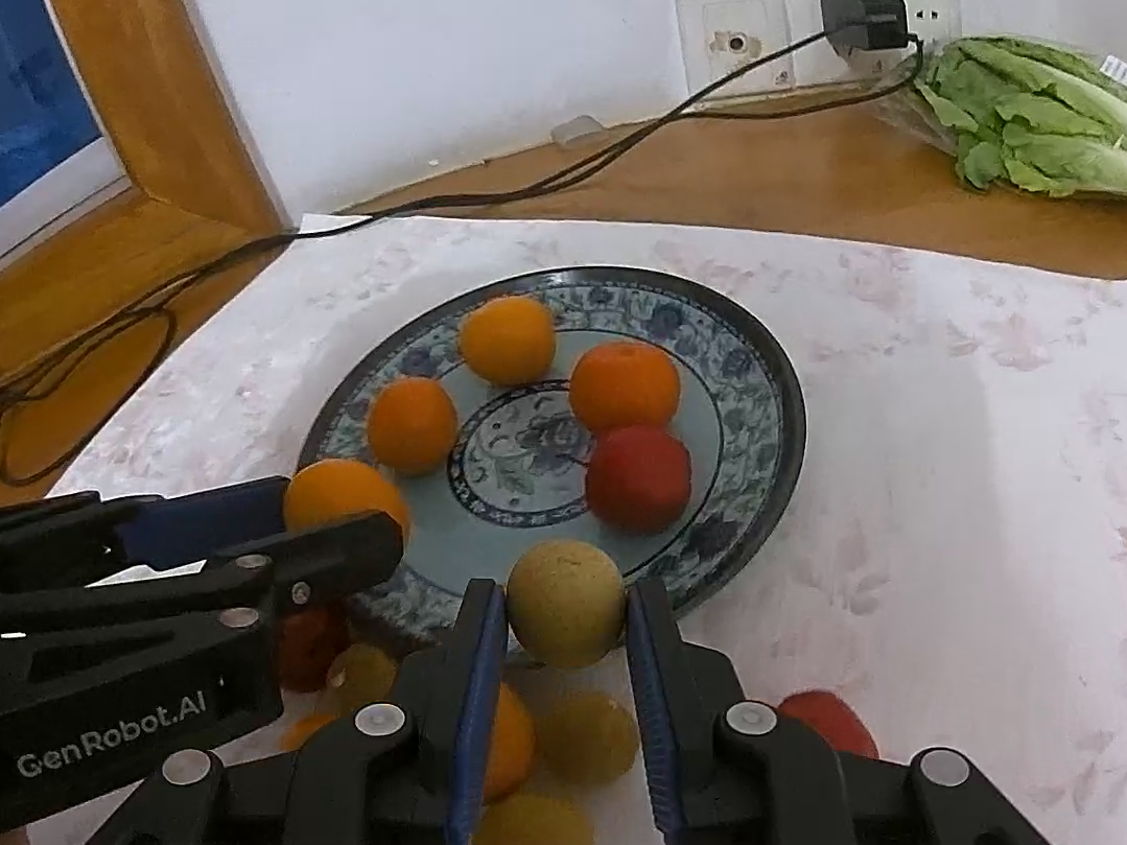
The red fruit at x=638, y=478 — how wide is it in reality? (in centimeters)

roughly 3.0 cm

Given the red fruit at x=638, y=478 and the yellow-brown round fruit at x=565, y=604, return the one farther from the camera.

That would be the red fruit.

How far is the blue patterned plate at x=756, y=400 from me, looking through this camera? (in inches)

The blue patterned plate at x=756, y=400 sits about 8.2 in away.

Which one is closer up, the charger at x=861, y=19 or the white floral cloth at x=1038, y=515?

The white floral cloth, by the look of it.

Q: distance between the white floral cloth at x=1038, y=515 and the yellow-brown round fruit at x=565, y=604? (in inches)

It's about 6.1 in.

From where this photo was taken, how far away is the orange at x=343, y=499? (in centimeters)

Its depth is about 16.5 cm.

